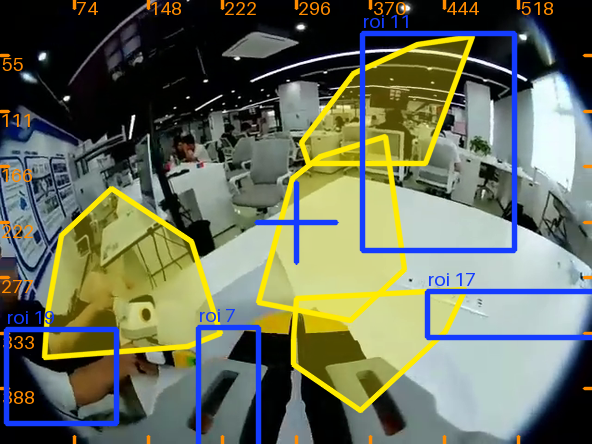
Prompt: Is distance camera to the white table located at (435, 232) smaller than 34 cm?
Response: no

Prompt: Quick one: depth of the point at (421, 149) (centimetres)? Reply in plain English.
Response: It's roughly 172.9 cm from the lens.

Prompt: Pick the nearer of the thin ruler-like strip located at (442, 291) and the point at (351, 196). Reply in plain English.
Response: The thin ruler-like strip located at (442, 291) is the nearer one.

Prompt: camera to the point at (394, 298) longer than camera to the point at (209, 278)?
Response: no

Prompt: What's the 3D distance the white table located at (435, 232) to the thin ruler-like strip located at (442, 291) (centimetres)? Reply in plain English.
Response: Close to 25.3 cm.

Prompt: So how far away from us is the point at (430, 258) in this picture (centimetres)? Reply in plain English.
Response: I'd estimate 42.1 cm.

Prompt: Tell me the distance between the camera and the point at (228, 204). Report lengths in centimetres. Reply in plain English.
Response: I'd estimate 205.2 cm.

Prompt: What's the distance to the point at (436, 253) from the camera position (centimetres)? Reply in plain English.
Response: It's about 43.0 cm away.

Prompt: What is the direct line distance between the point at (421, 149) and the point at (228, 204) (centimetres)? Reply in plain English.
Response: Estimated: 226.2 cm.

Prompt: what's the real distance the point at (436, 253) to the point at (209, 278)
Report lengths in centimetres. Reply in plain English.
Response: Close to 61.2 cm.

